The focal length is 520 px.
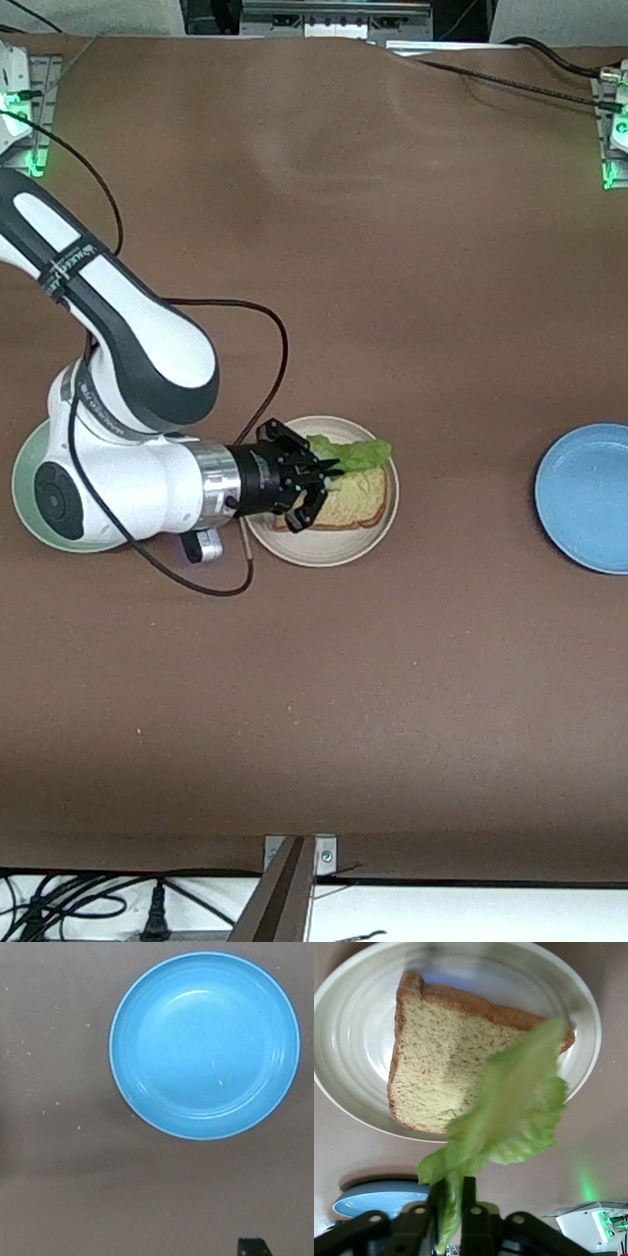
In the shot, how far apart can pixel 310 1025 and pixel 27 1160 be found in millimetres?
348

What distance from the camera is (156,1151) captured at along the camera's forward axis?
59.5 cm

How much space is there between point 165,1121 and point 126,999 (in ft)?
0.455

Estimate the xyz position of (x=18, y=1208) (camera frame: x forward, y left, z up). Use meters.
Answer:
(0.604, 0.162, -0.126)

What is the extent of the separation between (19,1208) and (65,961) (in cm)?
28.7

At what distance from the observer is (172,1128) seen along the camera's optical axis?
57.0cm

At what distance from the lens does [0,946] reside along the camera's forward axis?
1.764 feet

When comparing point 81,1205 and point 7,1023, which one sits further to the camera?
point 81,1205

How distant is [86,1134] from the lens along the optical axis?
0.588 meters

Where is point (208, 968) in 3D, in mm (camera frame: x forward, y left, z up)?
(538, -53, 137)

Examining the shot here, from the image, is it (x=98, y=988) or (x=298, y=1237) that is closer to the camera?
(x=98, y=988)

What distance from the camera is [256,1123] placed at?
567 millimetres

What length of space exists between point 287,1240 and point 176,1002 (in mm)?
302

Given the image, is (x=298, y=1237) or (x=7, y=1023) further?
(x=298, y=1237)

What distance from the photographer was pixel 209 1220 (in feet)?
2.018

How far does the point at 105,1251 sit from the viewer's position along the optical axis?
0.619m

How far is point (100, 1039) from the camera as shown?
0.564 metres

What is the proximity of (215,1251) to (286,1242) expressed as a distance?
0.082m

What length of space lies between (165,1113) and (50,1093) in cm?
13.0

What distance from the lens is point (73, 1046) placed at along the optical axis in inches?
22.24

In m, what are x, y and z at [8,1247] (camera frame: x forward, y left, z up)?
(0.615, 0.175, -0.173)
